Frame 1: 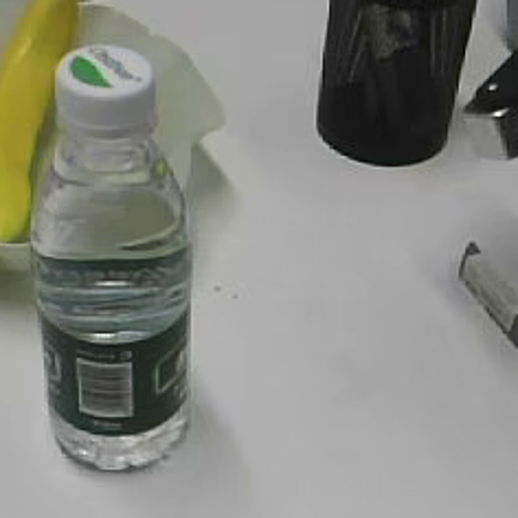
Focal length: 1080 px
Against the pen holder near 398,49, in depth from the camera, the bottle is closer.
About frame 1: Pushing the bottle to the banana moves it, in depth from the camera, farther
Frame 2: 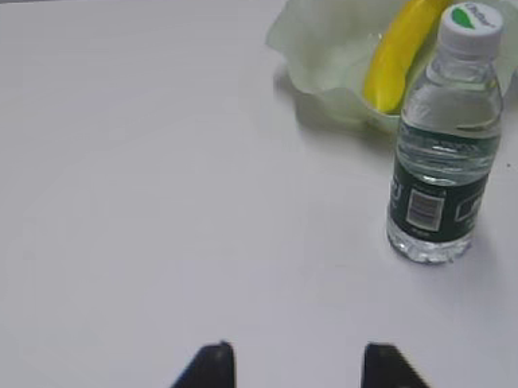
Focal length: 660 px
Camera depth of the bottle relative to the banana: closer.
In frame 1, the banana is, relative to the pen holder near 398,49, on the left.
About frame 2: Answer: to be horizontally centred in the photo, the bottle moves left.
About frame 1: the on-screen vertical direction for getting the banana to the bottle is down
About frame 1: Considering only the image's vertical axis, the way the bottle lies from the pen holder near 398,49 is down.
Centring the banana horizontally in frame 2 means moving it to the left.
